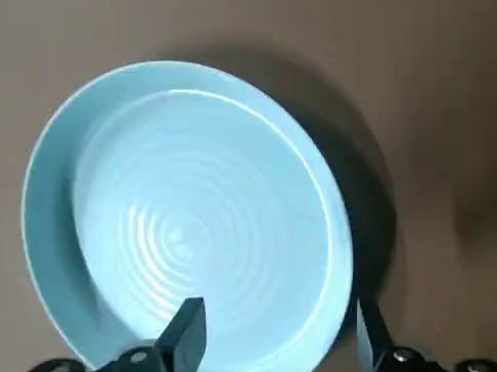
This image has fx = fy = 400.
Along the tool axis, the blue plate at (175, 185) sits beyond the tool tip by 54 mm.
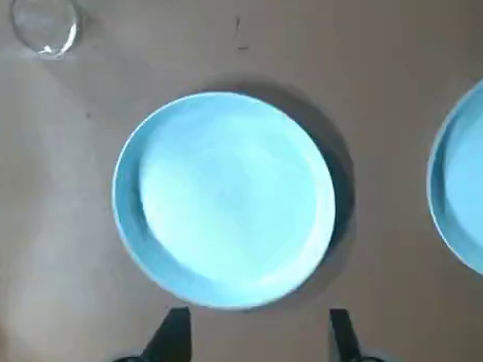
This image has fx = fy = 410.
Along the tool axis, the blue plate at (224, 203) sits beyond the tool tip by 209 mm.
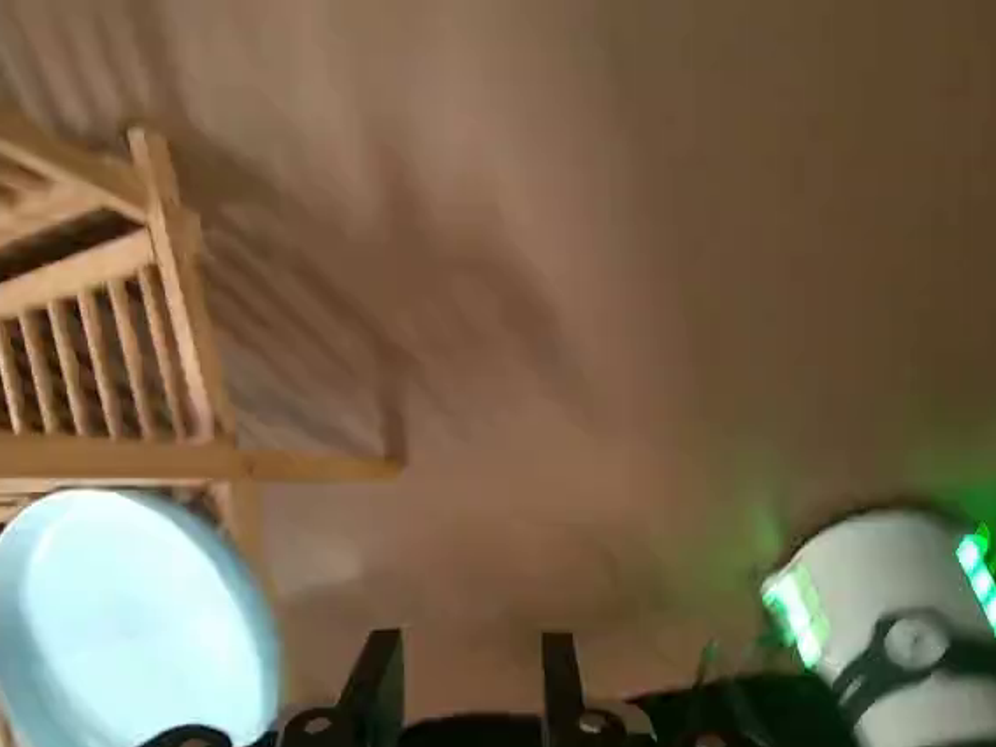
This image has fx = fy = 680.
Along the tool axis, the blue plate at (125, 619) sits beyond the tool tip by 224 mm.
